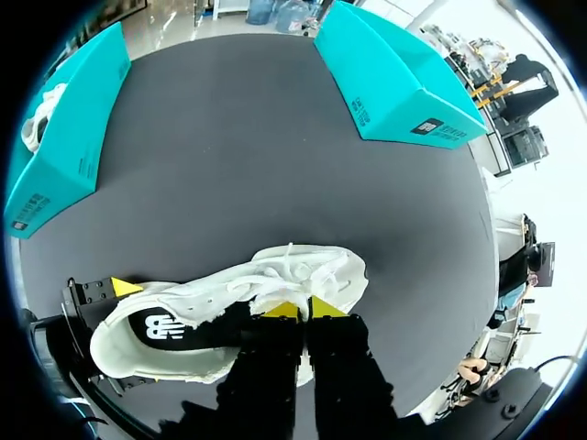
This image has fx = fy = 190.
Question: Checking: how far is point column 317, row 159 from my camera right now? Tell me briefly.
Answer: Point column 317, row 159 is at a depth of 25.2 cm.

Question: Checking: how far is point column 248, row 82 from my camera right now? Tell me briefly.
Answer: Point column 248, row 82 is at a depth of 23.3 cm.

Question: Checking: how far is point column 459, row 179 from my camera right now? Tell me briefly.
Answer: Point column 459, row 179 is at a depth of 38.9 cm.

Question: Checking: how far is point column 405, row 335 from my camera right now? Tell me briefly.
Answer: Point column 405, row 335 is at a depth of 26.8 cm.

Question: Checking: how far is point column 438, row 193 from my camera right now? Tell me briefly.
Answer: Point column 438, row 193 is at a depth of 33.9 cm.

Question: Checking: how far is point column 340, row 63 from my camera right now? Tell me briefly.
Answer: Point column 340, row 63 is at a depth of 25.3 cm.

